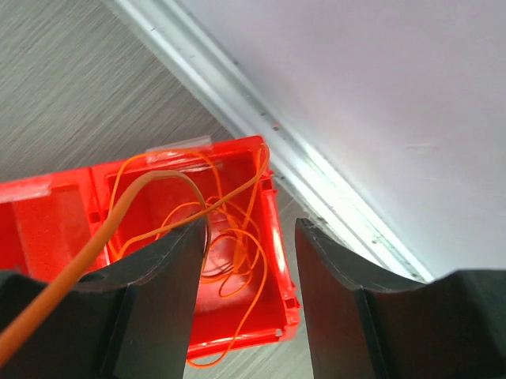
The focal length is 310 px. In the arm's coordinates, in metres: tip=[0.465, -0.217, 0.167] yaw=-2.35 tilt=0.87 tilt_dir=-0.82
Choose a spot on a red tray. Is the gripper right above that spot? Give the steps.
Red tray: pixel (51, 212)
Spot straight below the gripper: (243, 207)
Offset right in the picture ≈ -0.175 m
Offset up in the picture ≈ -0.006 m
Picture right, in the arm's axes = (cos(yaw), sin(yaw)) = (cos(-2.35), sin(-2.35)) = (-0.703, -0.711)
Picture up, in the arm's axes = (-sin(yaw), cos(yaw)) = (0.711, -0.703)
Move = offset right × picture right + offset up × picture up = -0.175 × (-0.703, -0.711) + (-0.006) × (0.711, -0.703) = (0.119, 0.129) m
Goal = tip + move = (0.465, -0.217) + (0.119, 0.129) = (0.584, -0.088) m
Length of the move = √(0.119² + 0.129²) = 0.176 m
Lined up (within 0.02 m)? 0.176 ≥ 0.02, so no
